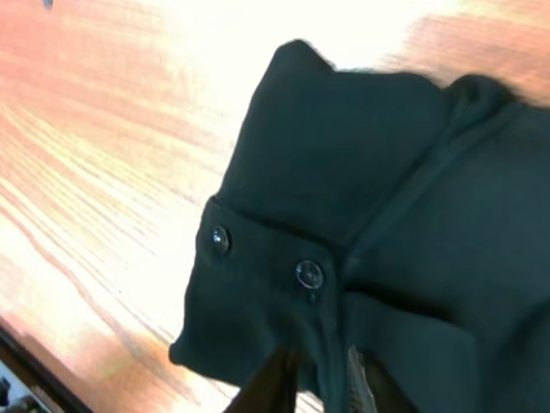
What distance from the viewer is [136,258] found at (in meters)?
0.344

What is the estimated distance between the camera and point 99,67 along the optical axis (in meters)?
0.350

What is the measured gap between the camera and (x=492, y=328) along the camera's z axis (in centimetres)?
16.2

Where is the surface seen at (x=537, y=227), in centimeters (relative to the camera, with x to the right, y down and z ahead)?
(10.2, 0.8, 15.2)

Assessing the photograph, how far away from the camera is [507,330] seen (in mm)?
160

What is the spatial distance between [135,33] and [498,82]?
258mm

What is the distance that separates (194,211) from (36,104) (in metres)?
0.208

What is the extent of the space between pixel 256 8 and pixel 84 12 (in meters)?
0.171

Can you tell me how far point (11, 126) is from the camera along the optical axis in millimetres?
431

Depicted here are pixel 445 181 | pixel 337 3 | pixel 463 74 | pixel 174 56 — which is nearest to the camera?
pixel 445 181

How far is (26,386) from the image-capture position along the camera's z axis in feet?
1.345

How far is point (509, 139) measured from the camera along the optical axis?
0.160m

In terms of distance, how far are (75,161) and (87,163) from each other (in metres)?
0.016

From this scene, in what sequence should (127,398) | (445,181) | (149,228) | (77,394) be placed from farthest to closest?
(77,394), (127,398), (149,228), (445,181)

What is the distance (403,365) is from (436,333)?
0.069 feet

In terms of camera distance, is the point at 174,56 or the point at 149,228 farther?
the point at 149,228

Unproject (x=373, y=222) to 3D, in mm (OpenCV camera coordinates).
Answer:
(44, 7, 183)

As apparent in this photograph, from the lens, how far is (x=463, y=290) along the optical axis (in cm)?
16.6

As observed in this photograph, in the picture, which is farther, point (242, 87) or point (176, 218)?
point (176, 218)

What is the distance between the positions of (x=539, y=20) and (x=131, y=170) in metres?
0.286

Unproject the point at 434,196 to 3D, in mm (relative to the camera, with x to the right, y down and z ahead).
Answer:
(67, -4, 170)

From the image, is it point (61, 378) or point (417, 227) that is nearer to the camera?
point (417, 227)

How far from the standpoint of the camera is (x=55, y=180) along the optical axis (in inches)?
15.65
